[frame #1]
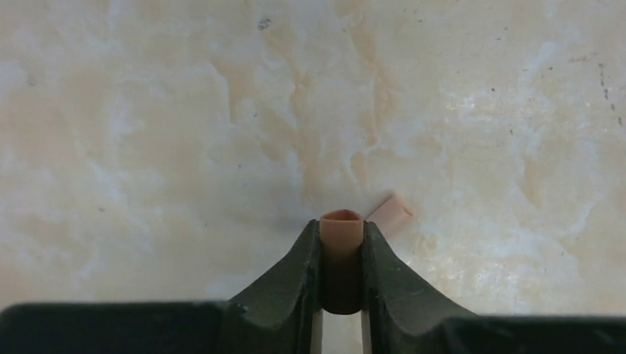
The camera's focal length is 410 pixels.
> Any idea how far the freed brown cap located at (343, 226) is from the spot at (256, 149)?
Best guess: 7.3 centimeters.
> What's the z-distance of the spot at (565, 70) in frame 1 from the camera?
14.8 centimeters or so.
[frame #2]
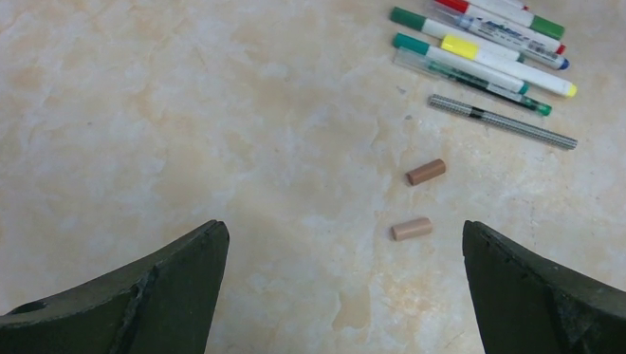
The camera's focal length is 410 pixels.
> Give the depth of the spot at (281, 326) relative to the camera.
Approximately 32.6 centimeters.
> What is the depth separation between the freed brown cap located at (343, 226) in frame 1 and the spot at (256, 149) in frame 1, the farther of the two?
The spot at (256, 149) in frame 1 sits 6.0 centimeters further back.
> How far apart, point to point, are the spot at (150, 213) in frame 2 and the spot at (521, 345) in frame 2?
Around 31.0 centimeters.
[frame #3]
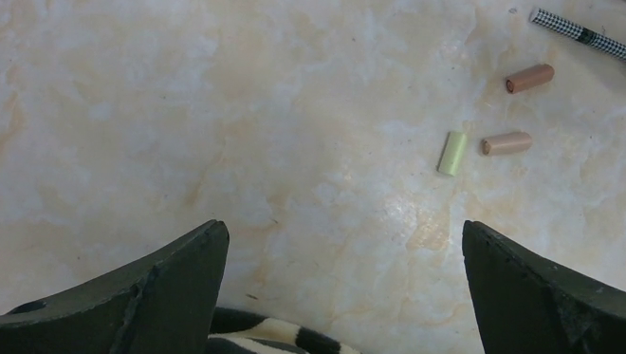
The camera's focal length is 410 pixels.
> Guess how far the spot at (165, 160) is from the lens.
Its depth is about 29.0 centimeters.
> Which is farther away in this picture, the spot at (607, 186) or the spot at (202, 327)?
The spot at (607, 186) is farther.
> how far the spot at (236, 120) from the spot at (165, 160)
Just about 5.6 centimeters.
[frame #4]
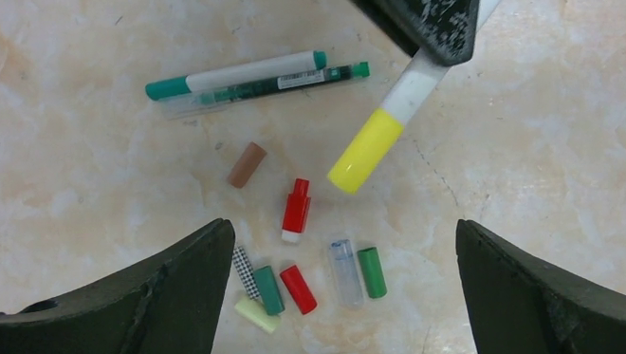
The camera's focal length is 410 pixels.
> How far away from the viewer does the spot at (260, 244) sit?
The spot at (260, 244) sits about 27.6 centimeters away.
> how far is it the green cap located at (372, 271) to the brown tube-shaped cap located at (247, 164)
Around 10.5 centimeters, point to point.
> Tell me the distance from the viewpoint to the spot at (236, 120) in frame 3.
Estimated at 28.8 centimeters.
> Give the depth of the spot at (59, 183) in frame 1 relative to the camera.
20.0 centimeters from the camera.
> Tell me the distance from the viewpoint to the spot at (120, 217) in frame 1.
Approximately 19.8 centimeters.
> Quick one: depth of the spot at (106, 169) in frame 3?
29.1 centimeters from the camera.
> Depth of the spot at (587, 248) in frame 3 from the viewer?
It's roughly 28.4 centimeters from the lens.
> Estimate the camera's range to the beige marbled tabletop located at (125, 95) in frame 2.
Roughly 36.3 centimeters from the viewpoint.
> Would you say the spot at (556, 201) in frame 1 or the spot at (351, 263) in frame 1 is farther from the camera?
The spot at (556, 201) in frame 1, by depth.
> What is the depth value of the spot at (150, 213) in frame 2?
Its depth is about 34.6 centimeters.
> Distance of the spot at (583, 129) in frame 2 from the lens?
Estimated at 33.9 centimeters.
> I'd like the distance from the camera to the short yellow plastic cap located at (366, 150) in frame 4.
Roughly 13.8 centimeters.
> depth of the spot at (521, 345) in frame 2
The camera is 9.6 centimeters from the spot at (521, 345) in frame 2.
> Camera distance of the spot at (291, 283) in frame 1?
Around 8.8 centimeters.
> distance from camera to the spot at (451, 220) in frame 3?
Somewhere near 28.6 centimeters.
